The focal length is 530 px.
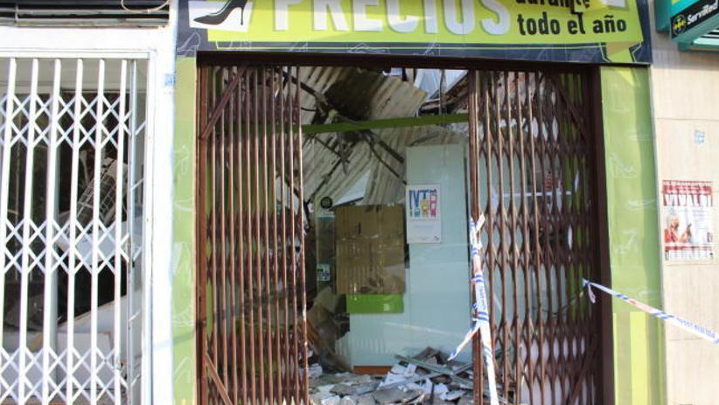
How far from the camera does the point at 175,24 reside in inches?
163

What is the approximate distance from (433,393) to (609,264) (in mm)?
1995

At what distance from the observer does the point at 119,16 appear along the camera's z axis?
13.6ft

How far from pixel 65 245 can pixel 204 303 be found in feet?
5.55

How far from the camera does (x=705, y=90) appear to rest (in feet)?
15.0

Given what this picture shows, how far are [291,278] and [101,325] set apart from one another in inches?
77.6

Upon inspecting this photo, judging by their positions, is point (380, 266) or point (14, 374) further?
point (380, 266)

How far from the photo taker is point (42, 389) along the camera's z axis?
13.0 feet

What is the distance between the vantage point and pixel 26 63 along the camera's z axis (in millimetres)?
4489

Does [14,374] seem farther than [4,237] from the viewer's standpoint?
Yes

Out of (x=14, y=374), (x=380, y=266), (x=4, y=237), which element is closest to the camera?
(x=4, y=237)

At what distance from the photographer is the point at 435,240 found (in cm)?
611

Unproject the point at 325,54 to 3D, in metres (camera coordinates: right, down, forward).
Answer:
(-0.27, -1.17, 4.22)

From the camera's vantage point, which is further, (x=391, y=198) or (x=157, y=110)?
(x=391, y=198)

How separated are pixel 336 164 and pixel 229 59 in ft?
8.46

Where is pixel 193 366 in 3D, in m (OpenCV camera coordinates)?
(-1.24, 1.23, 3.98)

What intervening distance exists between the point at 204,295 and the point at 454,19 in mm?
2967

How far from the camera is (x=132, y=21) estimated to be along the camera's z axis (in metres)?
4.13

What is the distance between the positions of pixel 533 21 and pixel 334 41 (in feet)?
5.49

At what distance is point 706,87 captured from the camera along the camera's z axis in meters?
4.56

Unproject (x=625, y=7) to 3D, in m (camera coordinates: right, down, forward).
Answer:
(2.27, -1.66, 4.50)

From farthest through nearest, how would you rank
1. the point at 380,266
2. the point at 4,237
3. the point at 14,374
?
the point at 380,266 > the point at 14,374 > the point at 4,237

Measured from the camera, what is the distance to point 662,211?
441 centimetres
